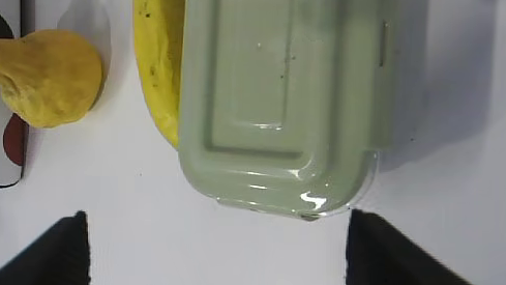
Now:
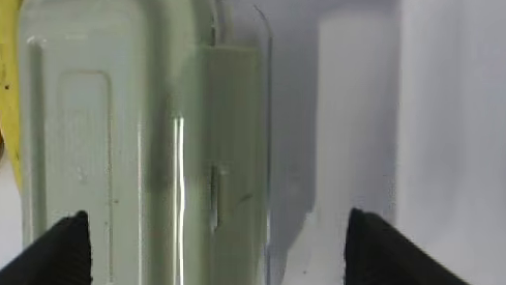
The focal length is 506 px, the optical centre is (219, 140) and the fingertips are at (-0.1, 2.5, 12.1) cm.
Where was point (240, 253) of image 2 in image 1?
[392, 91]
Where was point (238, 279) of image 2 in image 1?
[391, 109]
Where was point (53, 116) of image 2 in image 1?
[231, 7]
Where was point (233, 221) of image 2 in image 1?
[389, 66]
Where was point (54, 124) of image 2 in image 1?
[235, 11]
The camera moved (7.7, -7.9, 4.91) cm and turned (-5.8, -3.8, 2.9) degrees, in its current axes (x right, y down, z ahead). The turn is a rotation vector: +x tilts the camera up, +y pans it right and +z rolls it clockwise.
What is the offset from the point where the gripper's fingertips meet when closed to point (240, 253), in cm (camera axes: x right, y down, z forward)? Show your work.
In image 1: (392, 91)
Lens distortion: small
Without the rotation = (392, 91) rotated by (5.8, 3.8, -2.9) degrees = (429, 27)
Shift in y = 27 − 253 = -226 px
Pixels from centre = 27 − 140 = -113 px
Depth = (focal length × move down − pixels from centre × move ahead) ÷ shift = (506 × (-7.9) − (-113) × 4.91) ÷ (-226) = (-3997.4 − (-554.83)) ÷ (-226) = -3442.57 ÷ (-226) = 15.2 cm
Right of the camera = (x − centre x) × depth ÷ focal length = (240 − 219) × 15.2 ÷ 506 = 0.6 cm
Down from the camera = (y − centre y) × depth ÷ focal length = (253 − 140) × 15.2 ÷ 506 = 3.4 cm
Offset = (right, down, depth) − fingertips = (0.6, 3.4, 15.2) − (-0.1, 2.5, 12.1) = (0.7, 0.9, 3.1) cm
If I closed now, would that point be between the fingertips? no
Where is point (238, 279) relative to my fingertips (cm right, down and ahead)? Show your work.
In image 1: (391, 109)
Lens distortion: small
Without the rotation = (391, 109) rotated by (5.8, 3.8, -2.9) degrees = (429, 46)
Shift in y = 46 − 279 = -233 px
Pixels from centre = 46 − 140 = -94 px
Depth = (focal length × move down − pixels from centre × move ahead) ÷ shift = (506 × (-7.9) − (-94) × 4.91) ÷ (-233) = (-3997.4 − (-461.54)) ÷ (-233) = -3535.86 ÷ (-233) = 15.2 cm
Right of the camera = (x − centre x) × depth ÷ focal length = (238 − 219) × 15.2 ÷ 506 = 0.6 cm
Down from the camera = (y − centre y) × depth ÷ focal length = (279 − 140) × 15.2 ÷ 506 = 4.2 cm
Offset = (right, down, depth) − fingertips = (0.6, 4.2, 15.2) − (-0.1, 2.5, 12.1) = (0.7, 1.7, 3.1) cm
If I closed now, would that point be between the fingertips? no
